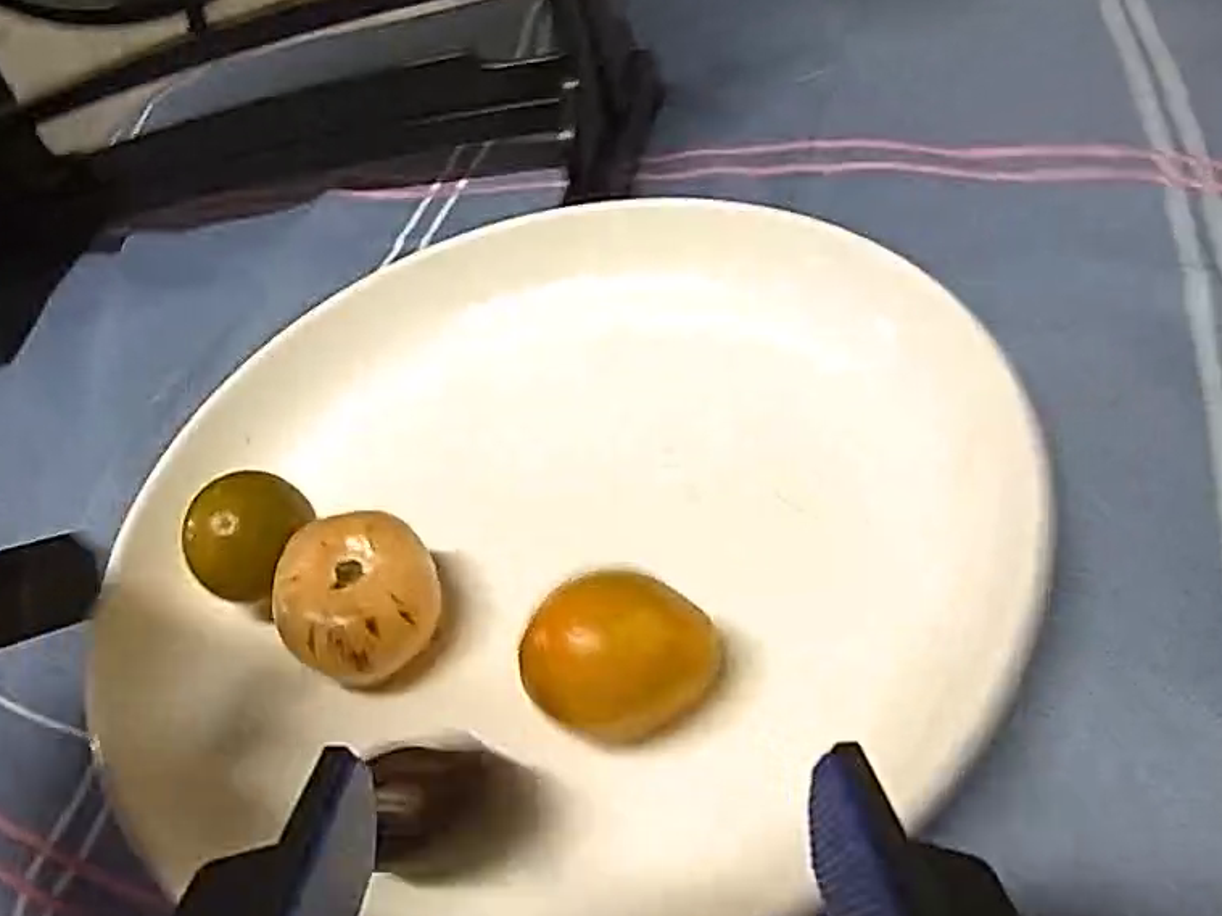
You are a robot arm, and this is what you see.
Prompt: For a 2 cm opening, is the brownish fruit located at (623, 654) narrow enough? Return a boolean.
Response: False

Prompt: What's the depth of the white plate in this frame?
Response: It's roughly 28.4 cm from the lens.

